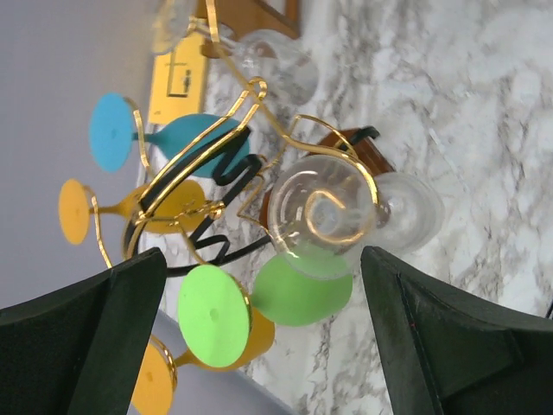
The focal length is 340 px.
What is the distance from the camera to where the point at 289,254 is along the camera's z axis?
20.2cm

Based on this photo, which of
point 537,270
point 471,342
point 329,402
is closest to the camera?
point 471,342

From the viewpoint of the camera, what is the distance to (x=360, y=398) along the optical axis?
1.567 ft

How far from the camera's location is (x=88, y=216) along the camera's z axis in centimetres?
37.1

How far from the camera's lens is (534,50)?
0.356 m

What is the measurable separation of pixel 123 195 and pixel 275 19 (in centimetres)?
50.0

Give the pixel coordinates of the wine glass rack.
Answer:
(251, 97)

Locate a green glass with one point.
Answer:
[301,293]

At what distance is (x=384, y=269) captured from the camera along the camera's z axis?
120 millimetres

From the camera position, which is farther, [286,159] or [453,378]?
[286,159]

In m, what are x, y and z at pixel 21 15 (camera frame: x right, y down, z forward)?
(-0.396, -0.302, 0.516)

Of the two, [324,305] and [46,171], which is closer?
[324,305]

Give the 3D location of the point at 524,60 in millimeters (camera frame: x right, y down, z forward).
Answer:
(264, -163, 361)

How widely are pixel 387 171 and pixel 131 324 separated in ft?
1.256

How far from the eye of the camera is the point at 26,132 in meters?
0.567

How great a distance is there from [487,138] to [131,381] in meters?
0.417

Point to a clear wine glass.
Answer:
[410, 213]

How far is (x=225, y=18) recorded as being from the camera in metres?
0.456

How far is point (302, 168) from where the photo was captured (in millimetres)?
200

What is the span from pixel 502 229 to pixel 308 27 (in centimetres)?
38.2
